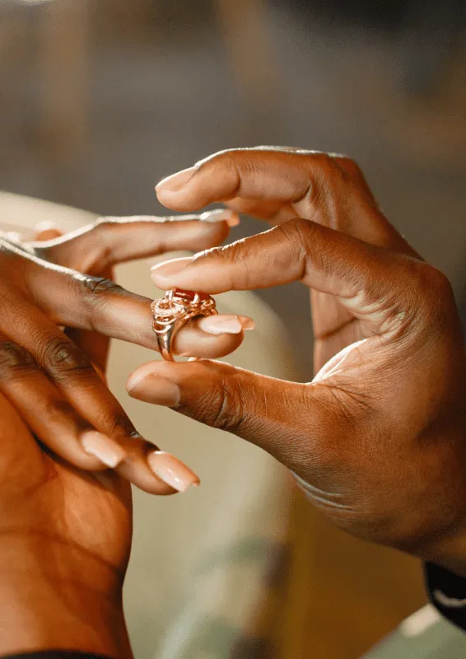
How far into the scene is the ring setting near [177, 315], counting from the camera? 29.1 centimetres
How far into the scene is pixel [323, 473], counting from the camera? 29.0 centimetres
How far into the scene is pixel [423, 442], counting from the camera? 29.7 centimetres
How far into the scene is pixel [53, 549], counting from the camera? 27.5 centimetres
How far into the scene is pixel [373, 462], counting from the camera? 29.0 centimetres
